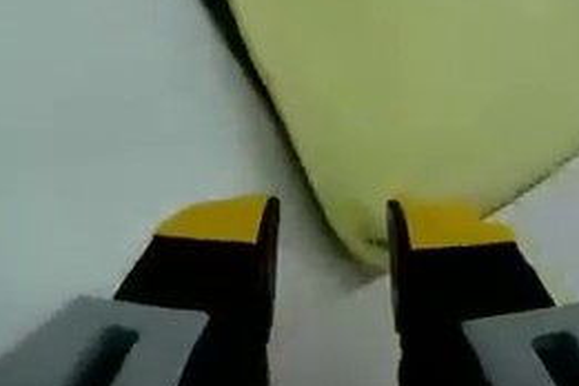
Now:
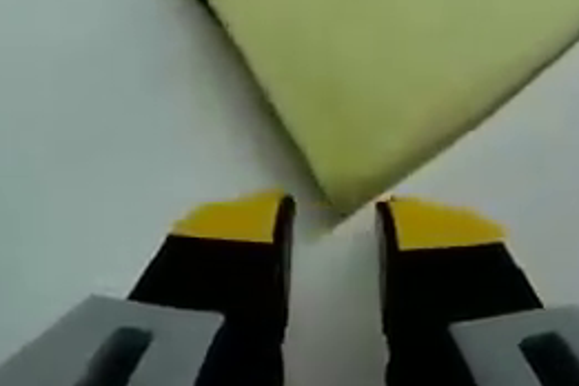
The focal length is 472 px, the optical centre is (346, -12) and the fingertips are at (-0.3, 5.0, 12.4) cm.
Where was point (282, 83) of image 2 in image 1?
[314, 152]
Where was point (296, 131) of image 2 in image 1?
[319, 192]
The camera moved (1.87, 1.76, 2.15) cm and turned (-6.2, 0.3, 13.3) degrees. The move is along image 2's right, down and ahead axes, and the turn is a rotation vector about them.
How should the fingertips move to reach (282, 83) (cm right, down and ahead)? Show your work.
In image 1: (314, 152)
Lens distortion: small
Corrected for the turn = (314, 152) rotated by (6.2, -0.3, -13.3) degrees = (344, 100)
Shift in x = 344 - 282 = 62 px
Pixels from centre = 344 - 346 = -2 px
Depth = (focal length * move right - pixels from centre * move ahead) / shift = (472 * 1.87 - (-2) * 2.15) / 62 = (882.64 - (-4.3)) / 62 = 886.94 / 62 = 14.3 cm
Right of the camera = (x - centre x) * depth / focal length = (282 - 346) * 14.3 / 472 = -1.9 cm
Down from the camera = (y - centre y) * depth / focal length = (83 - (-12)) * 14.3 / 472 = 2.9 cm
Offset = (right, down, depth) - fingertips = (-1.9, 2.9, 14.3) - (-0.3, 5.0, 12.4) = (-1.6, -2.1, 1.9) cm
Would the fingertips close on that exact spot? no
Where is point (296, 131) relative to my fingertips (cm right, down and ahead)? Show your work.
In image 1: (319, 192)
Lens distortion: large, but it mostly cancels out here
Corrected for the turn = (319, 192) rotated by (6.2, -0.3, -13.3) degrees = (358, 135)
Shift in x = 358 - 296 = 62 px
Pixels from centre = 358 - 346 = 12 px
Depth = (focal length * move right - pixels from centre * move ahead) / shift = (472 * 1.87 - 12 * 2.15) / 62 = (882.64 - 25.8) / 62 = 856.84 / 62 = 13.8 cm
Right of the camera ~ -1.5 cm
Down from the camera ~ 4.4 cm
Offset = (right, down, depth) - fingertips = (-1.5, 4.4, 13.8) - (-0.3, 5.0, 12.4) = (-1.2, -0.6, 1.4) cm
Would the fingertips close on that exact spot? maybe
